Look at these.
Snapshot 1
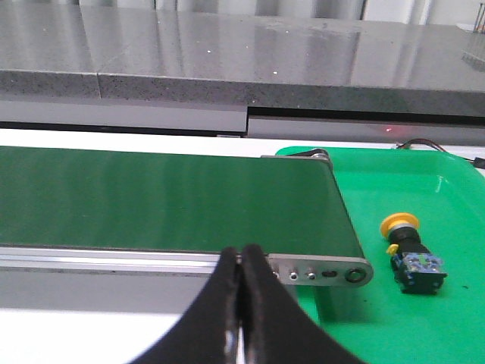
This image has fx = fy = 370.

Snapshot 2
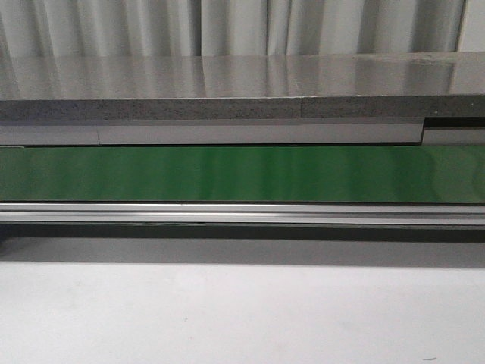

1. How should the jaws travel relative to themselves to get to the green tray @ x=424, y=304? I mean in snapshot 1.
16.0 centimetres to the right / 15.6 centimetres down / 17.6 centimetres forward
